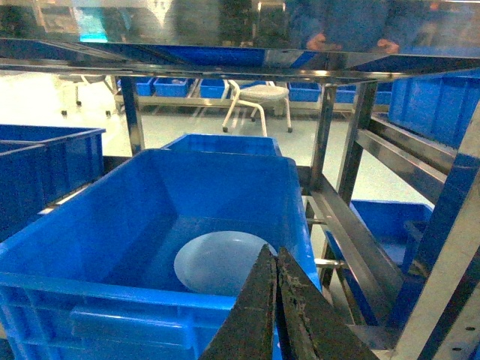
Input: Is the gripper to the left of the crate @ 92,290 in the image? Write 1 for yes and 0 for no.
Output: 0
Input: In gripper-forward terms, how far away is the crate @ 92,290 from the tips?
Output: 10 cm
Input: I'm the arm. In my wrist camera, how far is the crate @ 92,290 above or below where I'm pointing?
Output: Down: 14 cm
